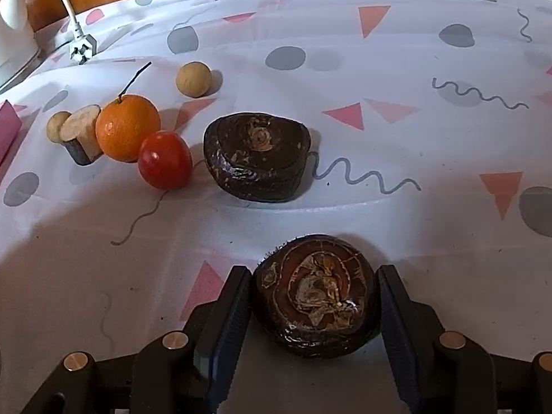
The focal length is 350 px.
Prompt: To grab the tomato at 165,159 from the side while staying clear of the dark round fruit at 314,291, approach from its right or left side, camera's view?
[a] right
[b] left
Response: [b]

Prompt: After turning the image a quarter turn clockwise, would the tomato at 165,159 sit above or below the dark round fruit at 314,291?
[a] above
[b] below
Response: [a]

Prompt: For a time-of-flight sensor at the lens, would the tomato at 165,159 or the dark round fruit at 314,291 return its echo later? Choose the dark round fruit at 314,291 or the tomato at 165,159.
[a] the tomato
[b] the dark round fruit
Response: [a]

